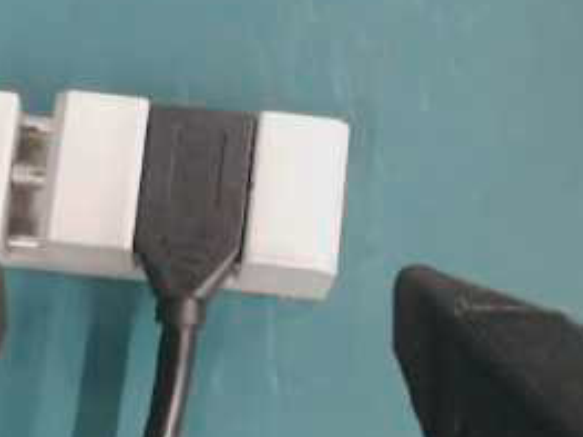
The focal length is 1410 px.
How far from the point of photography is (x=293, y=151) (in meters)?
0.23

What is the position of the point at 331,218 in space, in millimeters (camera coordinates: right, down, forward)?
(6, 0, 225)

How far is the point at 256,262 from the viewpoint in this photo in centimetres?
22.3

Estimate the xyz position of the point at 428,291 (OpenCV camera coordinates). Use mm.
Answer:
(14, 8, 149)

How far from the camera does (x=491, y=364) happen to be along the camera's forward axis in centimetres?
12.6

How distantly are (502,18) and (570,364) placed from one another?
15.3cm

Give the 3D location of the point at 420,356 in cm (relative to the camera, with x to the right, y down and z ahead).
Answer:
(1.4, 1.5, 15.3)

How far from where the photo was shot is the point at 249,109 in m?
0.26

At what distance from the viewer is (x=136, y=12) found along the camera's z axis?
0.26 metres

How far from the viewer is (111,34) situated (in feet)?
0.84

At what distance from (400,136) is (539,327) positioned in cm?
12.6

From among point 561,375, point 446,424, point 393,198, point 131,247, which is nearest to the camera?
point 561,375

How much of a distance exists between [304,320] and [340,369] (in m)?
0.01

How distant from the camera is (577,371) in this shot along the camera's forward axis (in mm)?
119

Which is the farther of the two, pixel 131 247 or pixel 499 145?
pixel 499 145

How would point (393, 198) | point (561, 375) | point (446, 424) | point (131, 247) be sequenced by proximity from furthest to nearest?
point (393, 198) > point (131, 247) > point (446, 424) > point (561, 375)

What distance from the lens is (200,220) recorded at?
223 millimetres

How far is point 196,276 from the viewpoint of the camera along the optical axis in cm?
22.2

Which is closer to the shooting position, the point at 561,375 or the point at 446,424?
the point at 561,375

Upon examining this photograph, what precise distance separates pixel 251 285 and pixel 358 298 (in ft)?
0.07

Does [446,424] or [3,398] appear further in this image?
[3,398]

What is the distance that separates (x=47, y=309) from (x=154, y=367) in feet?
0.07

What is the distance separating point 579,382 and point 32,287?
143mm
